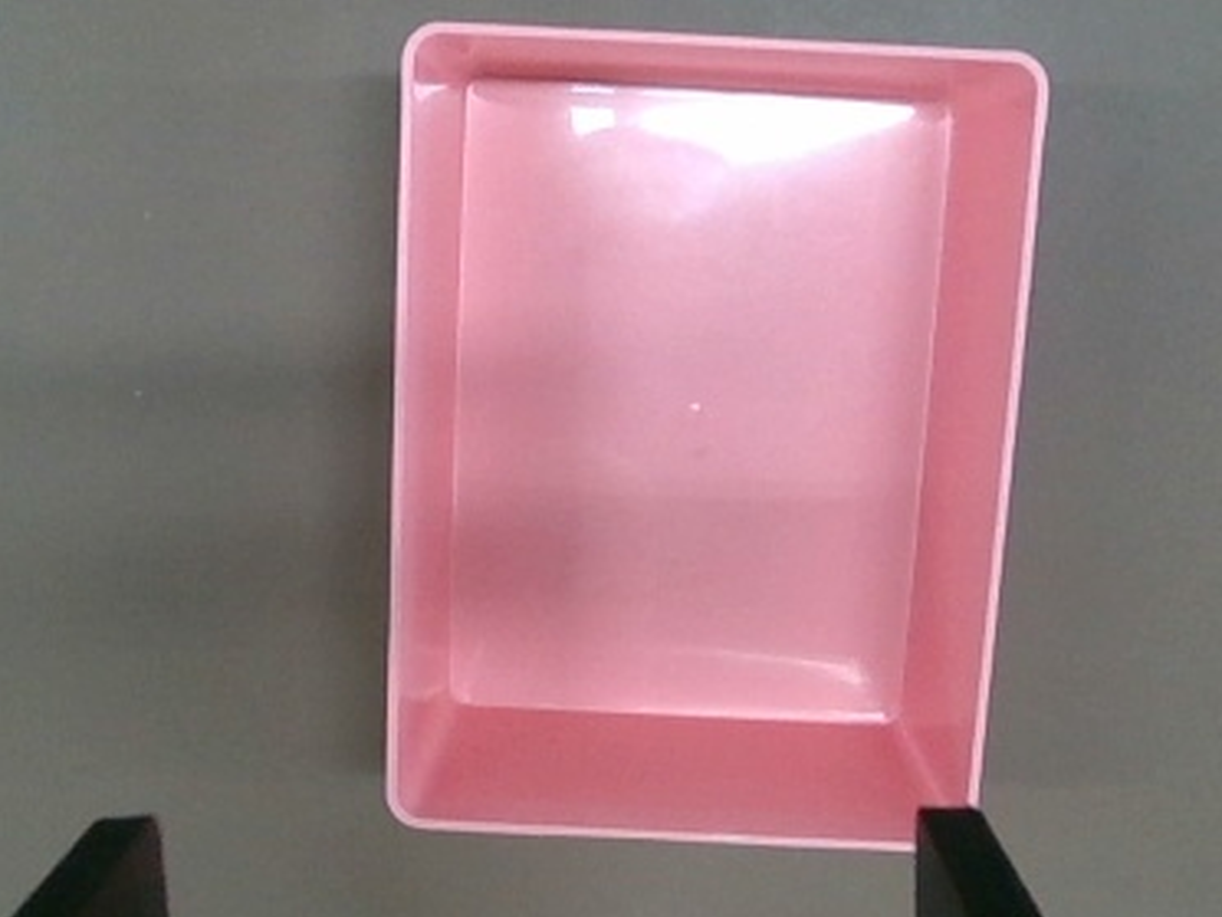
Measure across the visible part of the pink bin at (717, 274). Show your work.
Real span ≈ 24.5 cm
Edges: (395, 424), (1008, 451)
Span in the image = √((1008 − 395)² + (451 − 424)²) = 614 px
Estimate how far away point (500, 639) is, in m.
0.610
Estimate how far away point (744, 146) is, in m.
0.572
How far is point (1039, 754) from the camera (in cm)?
61.7
